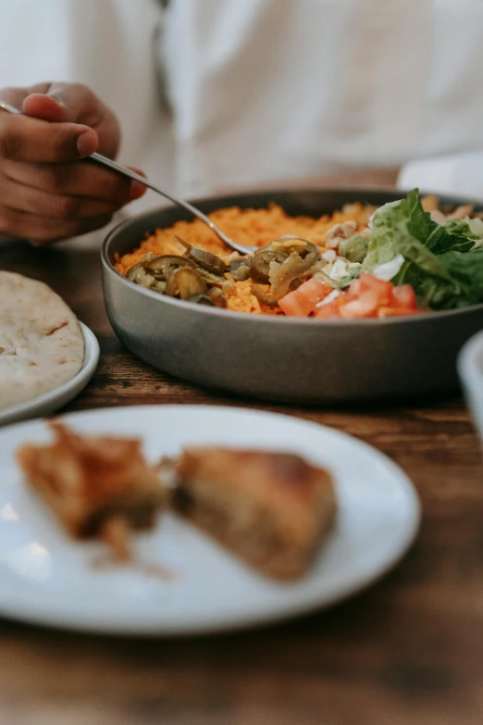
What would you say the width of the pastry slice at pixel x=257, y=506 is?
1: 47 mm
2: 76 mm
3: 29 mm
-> 1
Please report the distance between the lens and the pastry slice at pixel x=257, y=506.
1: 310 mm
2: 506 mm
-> 2
